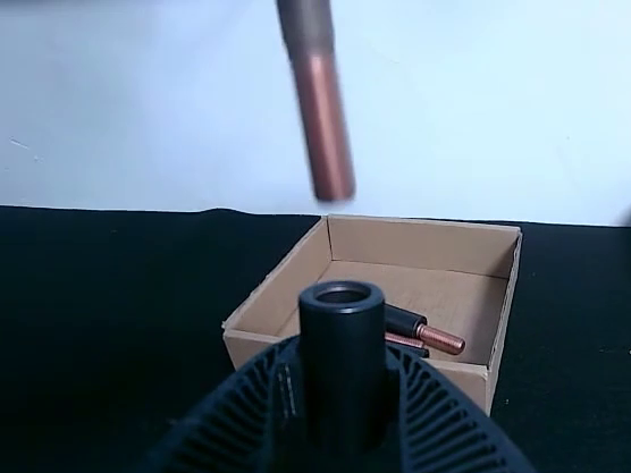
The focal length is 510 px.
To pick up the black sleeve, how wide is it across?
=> My estimate is 0.018 metres.
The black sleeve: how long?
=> About 0.039 metres.
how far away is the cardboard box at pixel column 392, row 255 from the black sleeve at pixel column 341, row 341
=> 0.302 metres
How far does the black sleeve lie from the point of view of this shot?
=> It's 0.107 metres away.
